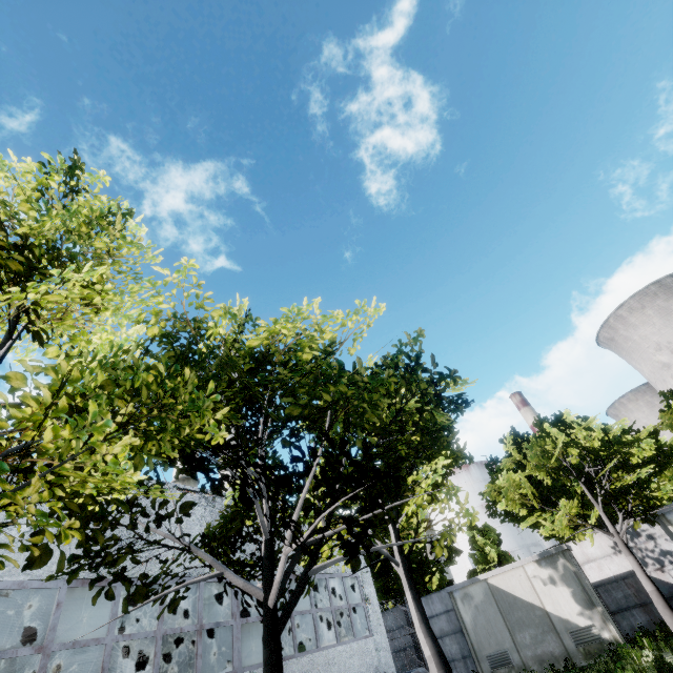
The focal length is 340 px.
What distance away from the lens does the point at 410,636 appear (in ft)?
61.0

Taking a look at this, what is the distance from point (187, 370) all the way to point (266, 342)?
4.28ft

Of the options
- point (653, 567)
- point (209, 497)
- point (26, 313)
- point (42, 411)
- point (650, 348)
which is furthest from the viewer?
point (650, 348)

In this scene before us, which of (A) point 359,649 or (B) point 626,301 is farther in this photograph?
(B) point 626,301

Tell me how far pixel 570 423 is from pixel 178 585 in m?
14.8

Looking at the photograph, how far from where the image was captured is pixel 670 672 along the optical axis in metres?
7.90

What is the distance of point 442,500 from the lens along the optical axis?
11070mm

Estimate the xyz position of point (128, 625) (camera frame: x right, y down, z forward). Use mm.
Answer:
(-13163, 18296, 21328)

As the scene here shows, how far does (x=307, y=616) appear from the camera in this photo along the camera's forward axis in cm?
1862

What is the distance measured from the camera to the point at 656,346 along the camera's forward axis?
71.1m

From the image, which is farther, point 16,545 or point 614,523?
point 614,523

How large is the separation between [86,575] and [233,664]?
5266mm

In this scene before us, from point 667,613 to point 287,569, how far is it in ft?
45.4

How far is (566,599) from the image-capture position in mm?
13117

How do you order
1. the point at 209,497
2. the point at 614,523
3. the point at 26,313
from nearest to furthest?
the point at 26,313 → the point at 209,497 → the point at 614,523

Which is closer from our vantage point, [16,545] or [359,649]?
[16,545]

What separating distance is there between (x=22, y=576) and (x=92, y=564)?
4.40 metres

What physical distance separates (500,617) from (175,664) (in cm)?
2170

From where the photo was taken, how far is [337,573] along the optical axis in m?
15.9

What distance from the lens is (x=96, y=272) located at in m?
4.39

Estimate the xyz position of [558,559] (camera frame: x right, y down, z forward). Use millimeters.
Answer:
(9098, 9141, 13766)

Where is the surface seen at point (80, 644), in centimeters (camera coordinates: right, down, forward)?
(-594, 713, 780)

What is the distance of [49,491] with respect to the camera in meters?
3.61
